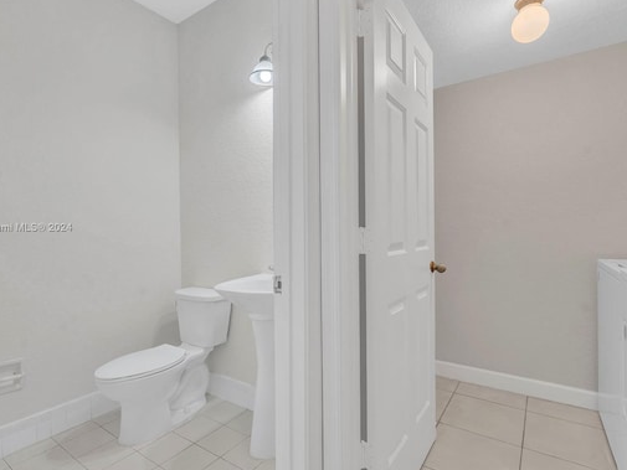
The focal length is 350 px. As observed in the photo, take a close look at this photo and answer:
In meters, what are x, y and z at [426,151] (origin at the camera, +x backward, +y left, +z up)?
(-1.65, -0.53, 0.39)

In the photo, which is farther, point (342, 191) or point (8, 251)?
point (8, 251)

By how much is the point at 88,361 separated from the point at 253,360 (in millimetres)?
937

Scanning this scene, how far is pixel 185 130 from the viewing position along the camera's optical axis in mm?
2428

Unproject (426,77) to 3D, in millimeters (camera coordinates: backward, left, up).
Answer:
(-1648, -531, 741)

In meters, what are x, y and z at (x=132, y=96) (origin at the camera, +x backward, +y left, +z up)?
(-2.21, 1.15, 0.88)

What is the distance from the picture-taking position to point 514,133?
227 cm

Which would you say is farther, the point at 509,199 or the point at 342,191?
the point at 509,199

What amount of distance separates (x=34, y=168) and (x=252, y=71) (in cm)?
128

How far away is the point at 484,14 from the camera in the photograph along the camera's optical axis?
5.75ft

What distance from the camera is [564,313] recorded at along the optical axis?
7.10 feet

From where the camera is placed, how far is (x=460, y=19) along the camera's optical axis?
1795mm

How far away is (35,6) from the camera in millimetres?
1817

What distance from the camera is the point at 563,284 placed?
2.16 m

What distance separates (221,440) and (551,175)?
2.41 metres

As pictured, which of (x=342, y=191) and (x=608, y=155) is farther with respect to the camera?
(x=608, y=155)

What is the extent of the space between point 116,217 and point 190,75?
1.08 meters

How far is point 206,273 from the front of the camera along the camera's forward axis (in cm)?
231

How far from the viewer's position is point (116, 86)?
213 centimetres

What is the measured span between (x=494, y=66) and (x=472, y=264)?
130 cm

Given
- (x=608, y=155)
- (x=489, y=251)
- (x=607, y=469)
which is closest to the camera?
(x=607, y=469)

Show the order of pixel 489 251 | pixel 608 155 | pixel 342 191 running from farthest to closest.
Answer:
pixel 489 251 → pixel 608 155 → pixel 342 191

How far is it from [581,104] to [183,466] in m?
2.86
